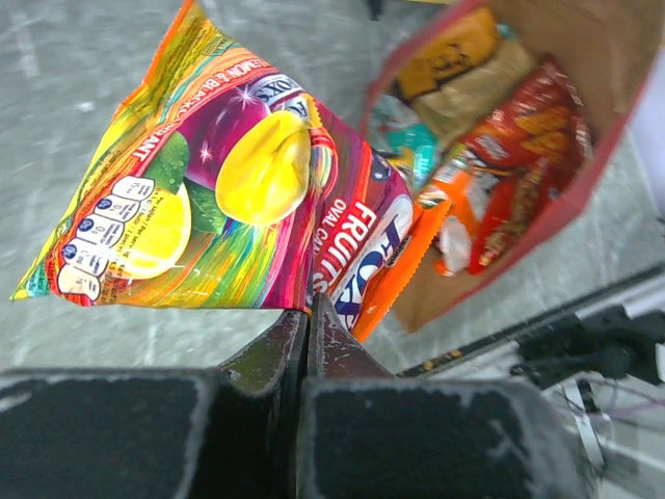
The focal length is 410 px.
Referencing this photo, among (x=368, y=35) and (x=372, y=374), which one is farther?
(x=368, y=35)

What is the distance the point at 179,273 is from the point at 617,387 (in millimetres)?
718

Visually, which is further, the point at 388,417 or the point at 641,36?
the point at 641,36

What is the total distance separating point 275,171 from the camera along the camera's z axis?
5.29 inches

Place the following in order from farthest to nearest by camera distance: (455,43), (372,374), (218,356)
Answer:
1. (218,356)
2. (455,43)
3. (372,374)

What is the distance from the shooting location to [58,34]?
1.584 ft

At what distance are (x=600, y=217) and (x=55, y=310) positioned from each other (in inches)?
30.14

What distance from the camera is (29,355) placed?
1.449ft

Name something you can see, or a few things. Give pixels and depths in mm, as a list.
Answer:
- fruit-candy packet [239,198]: 130 mm
- yellow-orange pack [452,52]: 432 mm
- tan-brown chip bag [488,88]: 461 mm
- red chip bag [525,140]: 482 mm

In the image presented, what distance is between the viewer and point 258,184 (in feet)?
0.433

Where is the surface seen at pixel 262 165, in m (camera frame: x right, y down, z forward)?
(-0.023, -0.028, 0.134)

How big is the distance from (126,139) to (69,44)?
472 mm

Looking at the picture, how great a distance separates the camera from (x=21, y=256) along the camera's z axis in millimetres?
450

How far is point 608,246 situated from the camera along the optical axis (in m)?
0.633

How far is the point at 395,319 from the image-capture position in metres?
0.540

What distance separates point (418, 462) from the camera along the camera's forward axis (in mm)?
31

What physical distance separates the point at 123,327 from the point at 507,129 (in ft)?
1.668

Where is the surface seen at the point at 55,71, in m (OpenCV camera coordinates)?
(-0.328, -0.215, 0.478)
